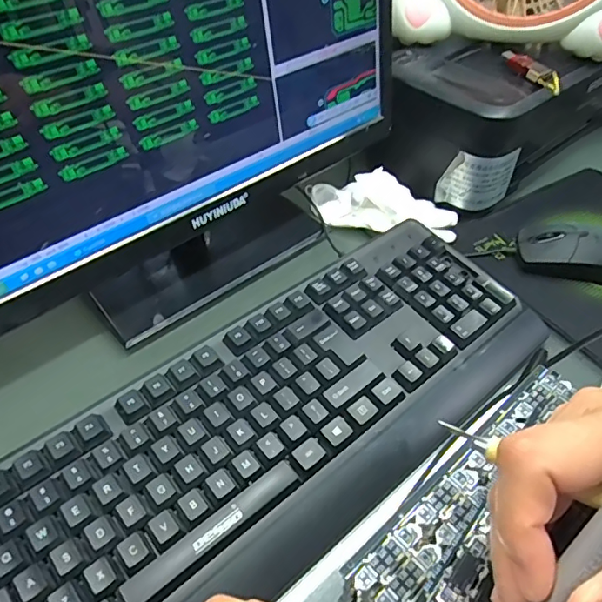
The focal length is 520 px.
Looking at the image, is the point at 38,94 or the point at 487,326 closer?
the point at 38,94

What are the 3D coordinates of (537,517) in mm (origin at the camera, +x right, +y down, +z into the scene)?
(72, 66, 159)

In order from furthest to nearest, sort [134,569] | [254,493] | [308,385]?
1. [308,385]
2. [254,493]
3. [134,569]

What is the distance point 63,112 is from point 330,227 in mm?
279

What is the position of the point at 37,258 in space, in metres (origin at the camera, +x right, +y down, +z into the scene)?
(-0.180, -0.029, 0.354)

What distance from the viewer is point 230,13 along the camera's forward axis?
36.9 centimetres

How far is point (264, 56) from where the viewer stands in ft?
1.32

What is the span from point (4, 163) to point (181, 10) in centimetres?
15.3

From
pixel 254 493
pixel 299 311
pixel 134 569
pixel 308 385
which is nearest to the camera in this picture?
pixel 134 569

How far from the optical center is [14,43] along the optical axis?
292mm

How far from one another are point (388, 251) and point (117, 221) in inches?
8.93

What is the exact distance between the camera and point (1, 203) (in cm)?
32.5

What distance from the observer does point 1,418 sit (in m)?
0.41

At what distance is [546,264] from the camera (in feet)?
1.58

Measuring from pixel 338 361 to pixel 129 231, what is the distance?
0.607 feet

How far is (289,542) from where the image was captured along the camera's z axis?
309 mm

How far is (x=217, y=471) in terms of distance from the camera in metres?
0.32

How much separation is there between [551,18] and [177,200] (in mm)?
420

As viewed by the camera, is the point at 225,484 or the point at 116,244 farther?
the point at 116,244

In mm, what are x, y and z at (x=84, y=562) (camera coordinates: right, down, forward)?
(-116, 141, 281)

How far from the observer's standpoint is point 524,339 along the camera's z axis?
41.9cm

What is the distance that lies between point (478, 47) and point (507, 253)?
240mm

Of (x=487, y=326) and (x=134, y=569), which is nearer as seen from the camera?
(x=134, y=569)
